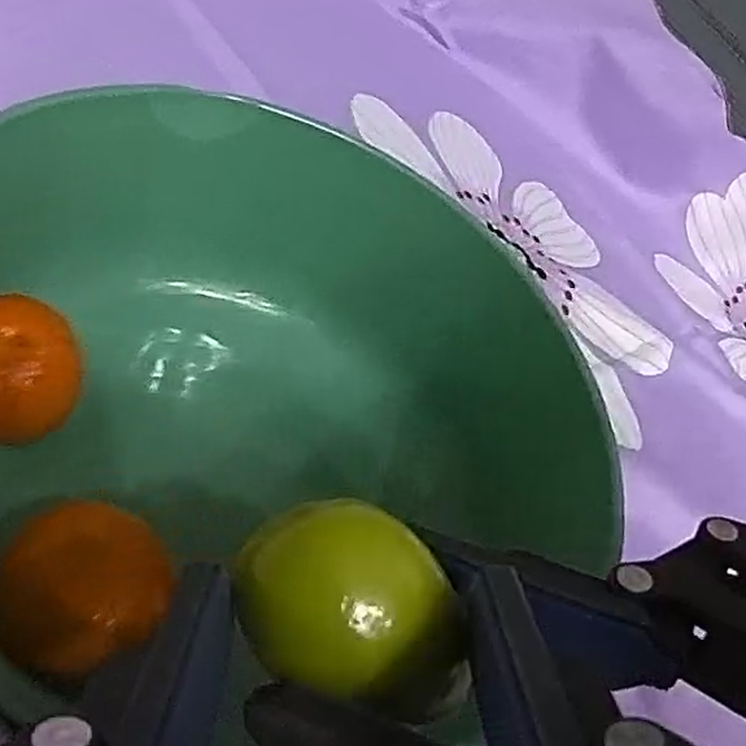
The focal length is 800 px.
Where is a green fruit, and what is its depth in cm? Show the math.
Pixel: (345, 607)
Edges: (328, 693), (383, 512)
Span in pixels = √((383 - 328)² + (693 - 512)²) = 189 px
Physical span ≈ 2.9 cm
Distance = focal length · physical span / span in pixels = 800 · 2.9 / 189 = 12.3 cm
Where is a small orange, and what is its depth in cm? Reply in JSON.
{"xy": [7, 356], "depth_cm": 20.3}
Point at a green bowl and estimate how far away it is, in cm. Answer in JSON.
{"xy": [295, 321], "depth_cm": 28.9}
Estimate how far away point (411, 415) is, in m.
0.287
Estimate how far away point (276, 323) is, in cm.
28.8
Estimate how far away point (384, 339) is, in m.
0.288
